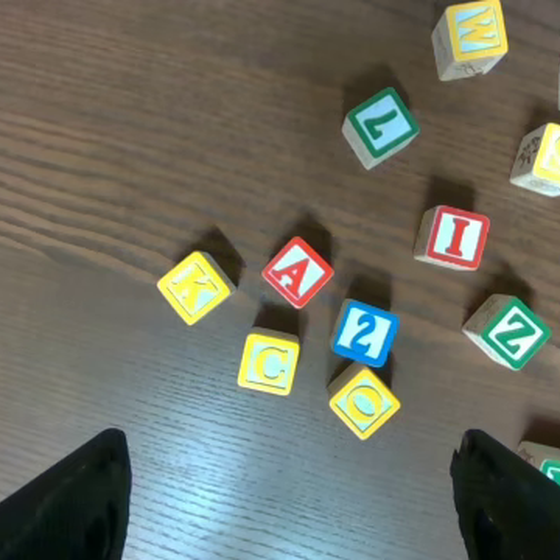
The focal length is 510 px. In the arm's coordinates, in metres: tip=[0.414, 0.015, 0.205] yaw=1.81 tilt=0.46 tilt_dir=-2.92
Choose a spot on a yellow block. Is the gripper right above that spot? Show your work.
Yellow block: pixel (196, 287)
Spot straight below the gripper: (282, 344)
Error right in the image ≈ -0.047 m
Error up in the image ≈ 0.031 m
Image right, in the arm's axes = (cos(yaw), sin(yaw)) = (cos(1.81), sin(1.81)) = (-0.237, 0.972)
Image up, in the arm's axes = (-sin(yaw), cos(yaw)) = (-0.972, -0.237)
Move = error right × image right + error up × image up = -0.047 × (-0.237, 0.972) + 0.031 × (-0.972, -0.237) = (-0.019, -0.053) m
Goal = tip + move = (0.414, 0.015) + (-0.019, -0.053) = (0.395, -0.038) m
Distance to move = √((-0.019)² + (-0.053)²) = 0.056 m
Lined up (within 0.02 m)? 0.056 ≥ 0.02, so no
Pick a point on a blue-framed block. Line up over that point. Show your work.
Blue-framed block: pixel (366, 349)
Spot straight below the gripper: (282, 344)
Error right in the image ≈ 0.046 m
Error up in the image ≈ -0.002 m
Image right, in the arm's axes = (cos(yaw), sin(yaw)) = (cos(1.81), sin(1.81)) = (-0.237, 0.972)
Image up, in the arm's axes = (-sin(yaw), cos(yaw)) = (-0.972, -0.237)
Move = error right × image right + error up × image up = 0.046 × (-0.237, 0.972) + (-0.002) × (-0.972, -0.237) = (-0.009, 0.045) m
Goal = tip + move = (0.414, 0.015) + (-0.009, 0.045) = (0.405, 0.060) m
Distance to move = √((-0.009)² + 0.045²) = 0.046 m
Already lined up (within 0.02 m)? 0.046 ≥ 0.02, so no
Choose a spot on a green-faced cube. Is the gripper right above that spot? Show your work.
Green-faced cube: pixel (380, 129)
Spot straight below the gripper: (282, 344)
Error right in the image ≈ 0.051 m
Error up in the image ≈ 0.117 m
Image right, in the arm's axes = (cos(yaw), sin(yaw)) = (cos(1.81), sin(1.81)) = (-0.237, 0.972)
Image up, in the arm's axes = (-sin(yaw), cos(yaw)) = (-0.972, -0.237)
Move = error right × image right + error up × image up = 0.051 × (-0.237, 0.972) + 0.117 × (-0.972, -0.237) = (-0.126, 0.022) m
Goal = tip + move = (0.414, 0.015) + (-0.126, 0.022) = (0.288, 0.037) m
Distance to move = √((-0.126)² + 0.022²) = 0.128 m
Lined up (within 0.02 m)? 0.128 ≥ 0.02, so no
